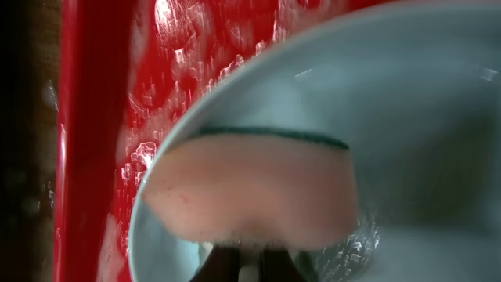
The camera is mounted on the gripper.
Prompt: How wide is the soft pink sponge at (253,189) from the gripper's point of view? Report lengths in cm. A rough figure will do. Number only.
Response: 3

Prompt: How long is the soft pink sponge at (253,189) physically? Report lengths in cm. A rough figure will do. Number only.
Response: 7

